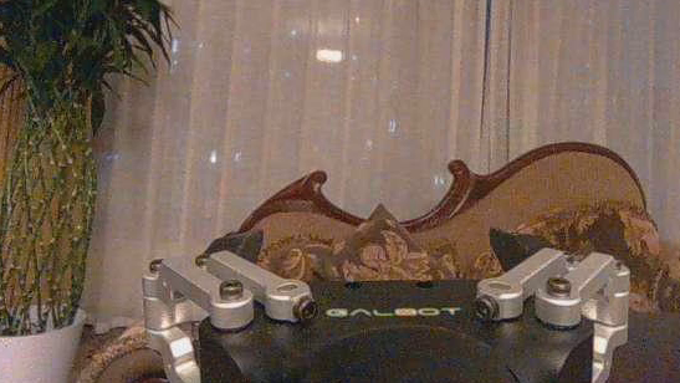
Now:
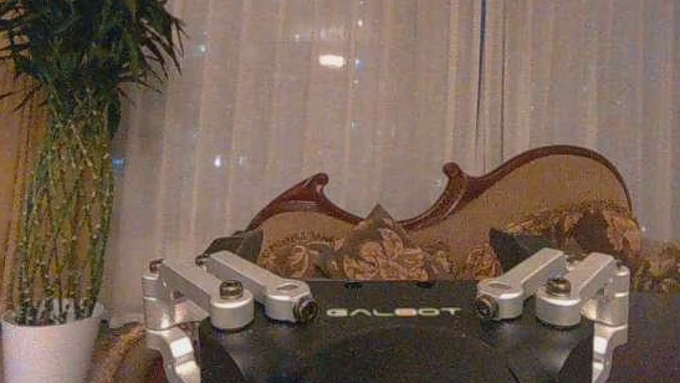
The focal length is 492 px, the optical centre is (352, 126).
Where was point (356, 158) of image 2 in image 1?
[355, 155]
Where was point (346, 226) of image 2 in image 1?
[346, 228]
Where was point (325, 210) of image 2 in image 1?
[323, 211]
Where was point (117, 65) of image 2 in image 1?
[100, 54]
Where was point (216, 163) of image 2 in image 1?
[209, 160]
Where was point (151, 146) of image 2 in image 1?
[139, 142]
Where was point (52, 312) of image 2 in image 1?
[29, 320]
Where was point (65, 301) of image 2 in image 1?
[43, 308]
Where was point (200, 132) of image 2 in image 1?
[192, 128]
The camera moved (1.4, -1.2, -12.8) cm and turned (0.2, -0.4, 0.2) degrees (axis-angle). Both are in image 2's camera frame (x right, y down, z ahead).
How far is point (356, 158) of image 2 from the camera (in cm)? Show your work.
In image 1: (355, 155)
Lens distortion: small
Without the rotation = (355, 155) rotated by (-0.2, 0.4, -0.2) degrees = (359, 157)
Parallax in x = 359 - 356 = 3 px, too small to triangulate
Estimated depth ≈ 269.6 cm
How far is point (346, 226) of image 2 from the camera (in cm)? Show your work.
In image 1: (346, 228)
Lens distortion: small
Without the rotation = (346, 228) rotated by (-0.2, 0.4, -0.2) degrees = (350, 230)
Parallax in x = 350 - 346 = 4 px, too small to triangulate
Estimated depth ≈ 201.1 cm
